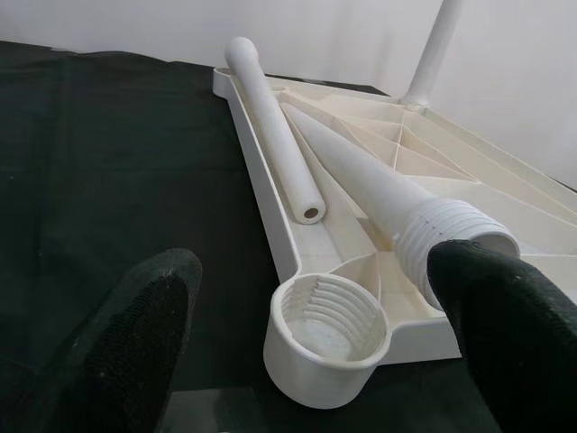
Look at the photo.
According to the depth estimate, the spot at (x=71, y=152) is 32 cm from the camera.
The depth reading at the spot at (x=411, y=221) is 18 cm.
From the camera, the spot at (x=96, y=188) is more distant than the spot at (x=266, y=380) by 11 cm.
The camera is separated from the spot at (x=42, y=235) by 23 cm.
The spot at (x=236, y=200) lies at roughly 31 cm from the camera.
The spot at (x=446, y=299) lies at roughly 9 cm from the camera.
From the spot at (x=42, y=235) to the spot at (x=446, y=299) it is 24 cm.
